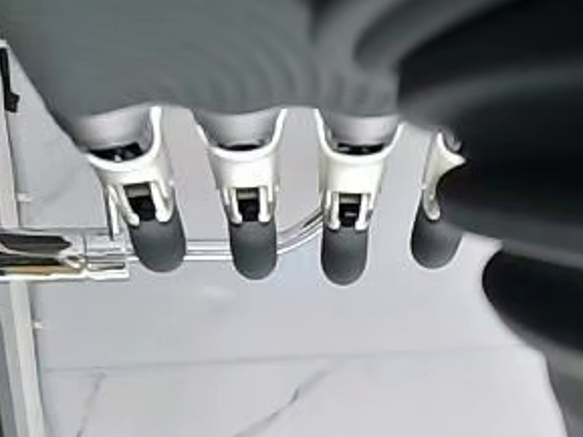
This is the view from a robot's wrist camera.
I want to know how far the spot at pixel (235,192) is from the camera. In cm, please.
17.8 cm
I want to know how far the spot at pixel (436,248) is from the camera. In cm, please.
16.1 cm
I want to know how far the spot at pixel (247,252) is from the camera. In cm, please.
20.7 cm
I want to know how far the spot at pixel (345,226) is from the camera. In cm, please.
17.6 cm
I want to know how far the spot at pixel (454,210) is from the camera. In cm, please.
7.0 cm
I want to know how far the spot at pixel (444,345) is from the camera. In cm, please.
71.2 cm
